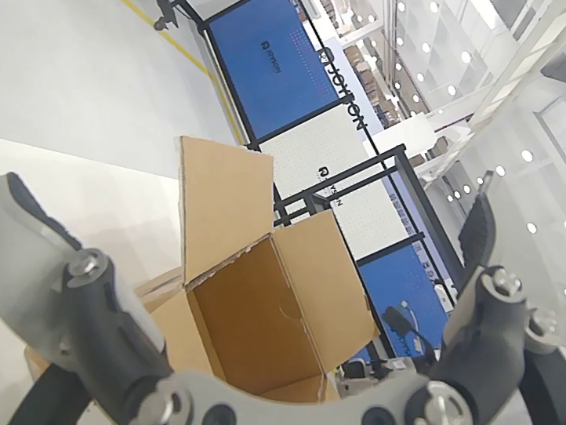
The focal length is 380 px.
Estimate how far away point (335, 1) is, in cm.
569.0
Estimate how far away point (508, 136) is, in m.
6.292
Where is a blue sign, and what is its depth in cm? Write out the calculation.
Position in the image: (271, 62)
Edge pixels: (230, 79), (309, 41)
Apparent size = √((309 - 230)² + (79 - 41)²) = 88 px
True size ≈ 85.8 cm
Distance from the camera = focal length · true size / apparent size = 380 · 85.8 / 88 = 370.5 cm
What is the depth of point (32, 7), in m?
1.524
